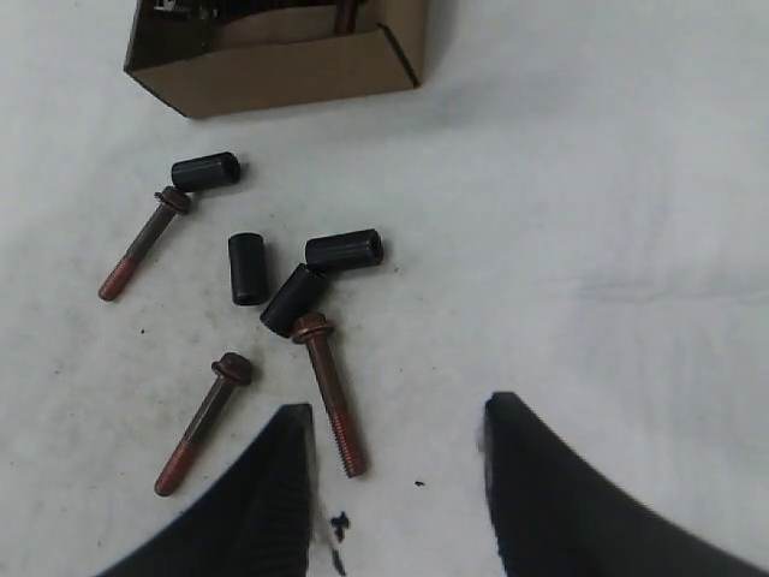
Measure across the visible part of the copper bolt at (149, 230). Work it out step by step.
True span ~ 6.9 cm
Edges: (100, 289), (181, 192)
Apparent span = sqrt((181 - 100)**2 + (289 - 192)**2) = 126 px
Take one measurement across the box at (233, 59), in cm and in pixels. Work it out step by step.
True span ~ 14.5 cm
Edges: (126, 59), (423, 59)
Apparent span = 423 - 126 = 297 px
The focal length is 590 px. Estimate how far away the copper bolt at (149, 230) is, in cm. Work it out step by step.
Distance from the camera = focal length * true span / apparent span = 590 * 6.9 / 126 = 32.3 cm
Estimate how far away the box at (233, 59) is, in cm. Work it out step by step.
Distance from the camera = focal length * true span / apparent span = 590 * 14.5 / 297 = 28.8 cm
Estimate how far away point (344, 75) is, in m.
0.292
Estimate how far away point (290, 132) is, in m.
0.315
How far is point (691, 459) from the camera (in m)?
0.208
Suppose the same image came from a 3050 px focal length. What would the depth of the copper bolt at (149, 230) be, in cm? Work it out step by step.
Distance from the camera = focal length * true span / apparent span = 3050 * 6.9 / 126 = 167.0 cm
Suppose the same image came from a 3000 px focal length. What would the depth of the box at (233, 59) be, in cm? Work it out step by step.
Distance from the camera = focal length * true span / apparent span = 3000 * 14.5 / 297 = 146.5 cm
